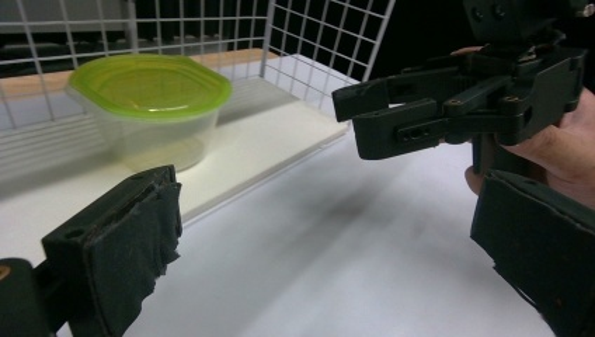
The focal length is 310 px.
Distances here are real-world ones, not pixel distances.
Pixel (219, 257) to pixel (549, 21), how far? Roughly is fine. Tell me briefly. My estimate is 24 centimetres.
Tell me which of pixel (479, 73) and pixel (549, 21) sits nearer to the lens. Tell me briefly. Going with pixel (549, 21).
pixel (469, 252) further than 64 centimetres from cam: No
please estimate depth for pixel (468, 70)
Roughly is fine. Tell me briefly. 20 centimetres from the camera.
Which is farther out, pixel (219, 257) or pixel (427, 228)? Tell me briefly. Pixel (427, 228), it's more distant.
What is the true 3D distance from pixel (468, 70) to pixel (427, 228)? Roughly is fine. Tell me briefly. Roughly 15 centimetres in a straight line.
